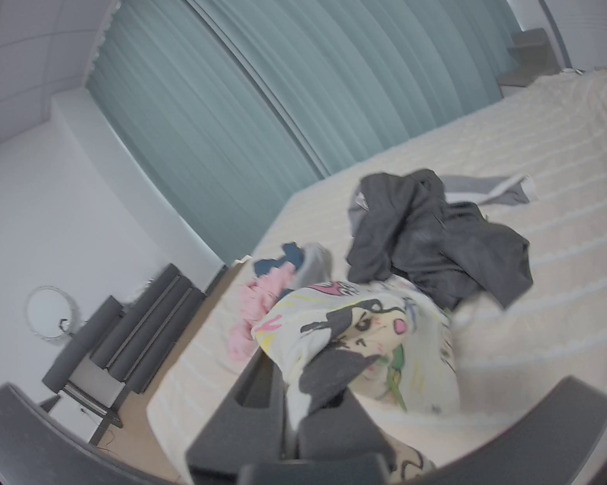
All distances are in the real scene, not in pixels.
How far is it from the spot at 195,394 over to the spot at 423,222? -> 0.69 metres.
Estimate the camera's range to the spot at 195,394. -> 0.44 metres.
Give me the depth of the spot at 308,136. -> 1.26 metres.
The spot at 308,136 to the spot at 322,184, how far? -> 0.37 metres.
